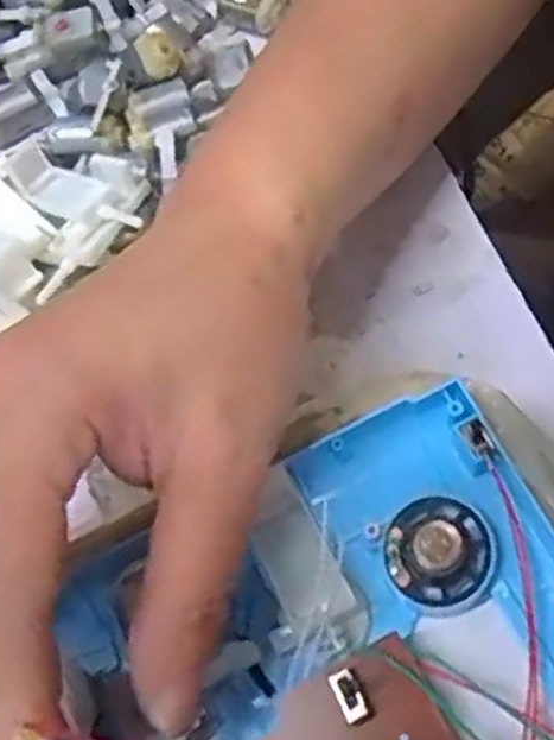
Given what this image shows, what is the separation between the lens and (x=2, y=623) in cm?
19.6

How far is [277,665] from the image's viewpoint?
257 millimetres

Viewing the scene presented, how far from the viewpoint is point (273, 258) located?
9.25 inches

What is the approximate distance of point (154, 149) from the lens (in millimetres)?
364

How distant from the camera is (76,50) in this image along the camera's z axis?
0.380 metres

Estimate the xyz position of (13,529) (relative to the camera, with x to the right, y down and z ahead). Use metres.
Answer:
(-0.050, 0.030, 0.196)

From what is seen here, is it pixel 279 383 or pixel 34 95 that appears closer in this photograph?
pixel 279 383

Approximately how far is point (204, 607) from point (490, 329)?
0.518 ft

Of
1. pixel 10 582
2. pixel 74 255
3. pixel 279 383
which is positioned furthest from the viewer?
pixel 74 255

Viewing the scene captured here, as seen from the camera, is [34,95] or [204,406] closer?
[204,406]

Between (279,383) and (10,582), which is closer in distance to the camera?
(10,582)

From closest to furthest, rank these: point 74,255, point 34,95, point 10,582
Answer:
point 10,582 → point 74,255 → point 34,95

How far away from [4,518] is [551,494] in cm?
14.8

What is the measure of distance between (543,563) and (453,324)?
4.01 inches

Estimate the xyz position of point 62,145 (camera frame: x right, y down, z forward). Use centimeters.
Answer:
(-8.4, -8.9, 37.3)

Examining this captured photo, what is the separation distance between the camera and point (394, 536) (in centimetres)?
26.2

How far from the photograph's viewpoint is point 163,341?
21.1 centimetres

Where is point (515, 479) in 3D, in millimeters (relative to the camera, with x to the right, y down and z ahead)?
(67, 30, 264)

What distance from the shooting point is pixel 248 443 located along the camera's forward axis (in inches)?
8.60

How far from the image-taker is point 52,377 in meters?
0.203

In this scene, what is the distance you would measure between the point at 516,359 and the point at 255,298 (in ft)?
0.423

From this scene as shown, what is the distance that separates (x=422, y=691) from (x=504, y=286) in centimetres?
14.8

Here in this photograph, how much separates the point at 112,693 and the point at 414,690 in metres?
0.079
